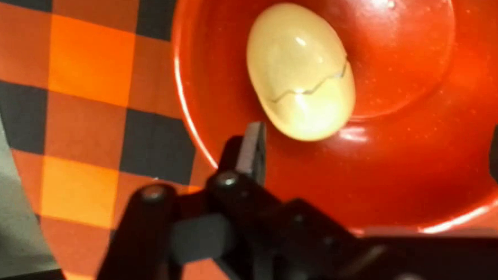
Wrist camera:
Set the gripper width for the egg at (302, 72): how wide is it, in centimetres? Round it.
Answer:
4
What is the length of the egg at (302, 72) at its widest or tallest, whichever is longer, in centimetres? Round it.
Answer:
6
